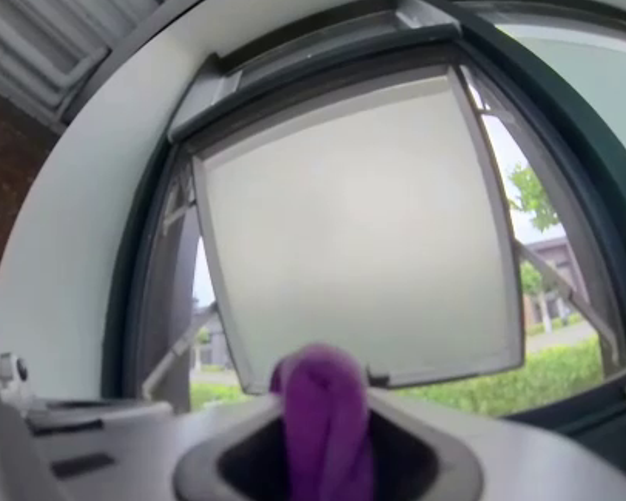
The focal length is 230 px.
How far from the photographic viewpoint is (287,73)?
1.670 ft

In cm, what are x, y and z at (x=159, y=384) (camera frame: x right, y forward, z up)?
(-34.0, 40.7, -28.0)

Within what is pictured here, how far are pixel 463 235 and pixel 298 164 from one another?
443mm

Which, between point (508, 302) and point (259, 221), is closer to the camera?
point (508, 302)

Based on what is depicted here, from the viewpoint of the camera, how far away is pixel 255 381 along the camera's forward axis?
0.628 m

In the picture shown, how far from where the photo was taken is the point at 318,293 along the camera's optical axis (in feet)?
1.879

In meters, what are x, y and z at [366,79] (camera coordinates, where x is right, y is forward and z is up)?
(0.123, 0.507, 0.424)

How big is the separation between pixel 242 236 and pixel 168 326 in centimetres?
30.7

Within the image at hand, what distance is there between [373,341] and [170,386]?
0.496 metres

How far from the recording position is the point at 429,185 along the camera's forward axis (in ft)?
1.632

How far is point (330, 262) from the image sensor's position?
22.31 inches

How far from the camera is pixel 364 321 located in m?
0.530

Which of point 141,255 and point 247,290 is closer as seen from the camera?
point 141,255

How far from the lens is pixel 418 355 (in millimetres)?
480

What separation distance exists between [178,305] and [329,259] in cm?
40.4

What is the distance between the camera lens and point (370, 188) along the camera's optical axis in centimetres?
54.3

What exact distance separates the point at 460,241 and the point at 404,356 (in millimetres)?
300

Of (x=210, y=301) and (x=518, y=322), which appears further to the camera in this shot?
(x=210, y=301)

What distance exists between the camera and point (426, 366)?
47.2 centimetres

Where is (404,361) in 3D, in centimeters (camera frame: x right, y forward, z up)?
(21.9, 49.0, -26.3)

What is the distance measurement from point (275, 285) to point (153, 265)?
304 millimetres
